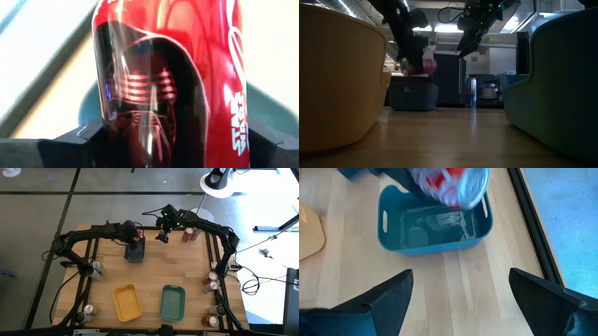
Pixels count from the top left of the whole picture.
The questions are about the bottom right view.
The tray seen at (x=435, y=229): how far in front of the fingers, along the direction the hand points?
Approx. 25.4 centimeters.
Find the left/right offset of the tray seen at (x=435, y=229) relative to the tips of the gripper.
4.0 centimeters to the left.
